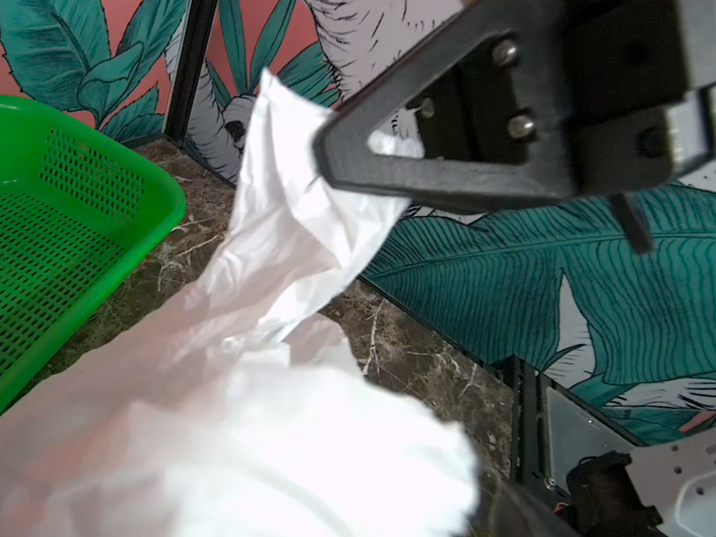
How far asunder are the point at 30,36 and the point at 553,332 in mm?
833

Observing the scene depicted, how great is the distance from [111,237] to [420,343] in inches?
18.37

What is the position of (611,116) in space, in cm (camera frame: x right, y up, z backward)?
(7.3, 4.2, -13.6)

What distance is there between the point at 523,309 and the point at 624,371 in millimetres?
168

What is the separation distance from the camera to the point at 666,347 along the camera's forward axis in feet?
2.255

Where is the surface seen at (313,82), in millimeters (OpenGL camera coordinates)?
(-77, 283, -672)

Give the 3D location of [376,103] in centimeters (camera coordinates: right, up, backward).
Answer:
(0.4, 4.6, -12.5)

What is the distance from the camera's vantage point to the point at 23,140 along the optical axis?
0.452m

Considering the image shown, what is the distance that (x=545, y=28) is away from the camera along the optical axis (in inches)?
5.35

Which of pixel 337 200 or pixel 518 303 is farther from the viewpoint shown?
pixel 518 303

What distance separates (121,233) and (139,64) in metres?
0.294

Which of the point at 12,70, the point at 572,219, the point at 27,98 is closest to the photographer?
the point at 12,70

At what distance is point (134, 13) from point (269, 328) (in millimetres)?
650

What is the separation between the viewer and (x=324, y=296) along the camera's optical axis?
12.1 centimetres

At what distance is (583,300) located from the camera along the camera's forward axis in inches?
27.19

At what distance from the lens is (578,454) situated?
0.661 m

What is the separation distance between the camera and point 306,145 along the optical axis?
0.121 metres

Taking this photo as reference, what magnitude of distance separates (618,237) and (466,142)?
57.1 cm

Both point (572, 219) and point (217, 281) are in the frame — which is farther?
point (572, 219)

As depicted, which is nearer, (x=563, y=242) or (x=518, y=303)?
(x=563, y=242)

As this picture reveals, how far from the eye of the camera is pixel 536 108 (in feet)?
0.453

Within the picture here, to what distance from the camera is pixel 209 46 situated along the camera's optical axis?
0.698 m

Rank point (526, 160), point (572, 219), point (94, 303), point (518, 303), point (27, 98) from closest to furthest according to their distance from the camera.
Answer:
point (526, 160)
point (94, 303)
point (27, 98)
point (572, 219)
point (518, 303)
